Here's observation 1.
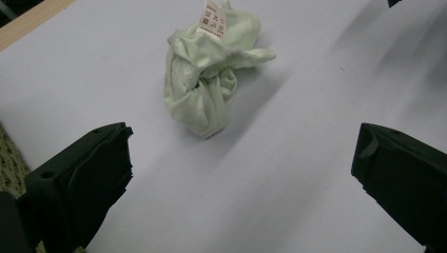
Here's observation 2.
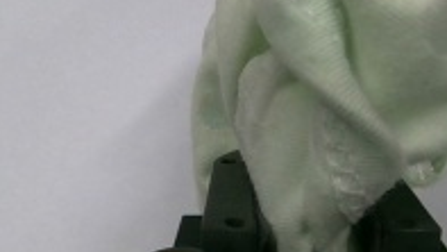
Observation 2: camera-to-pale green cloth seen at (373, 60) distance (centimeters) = 7
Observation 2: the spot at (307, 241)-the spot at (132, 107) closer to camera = spot at (307, 241)
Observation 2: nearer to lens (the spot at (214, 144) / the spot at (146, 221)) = spot at (214, 144)
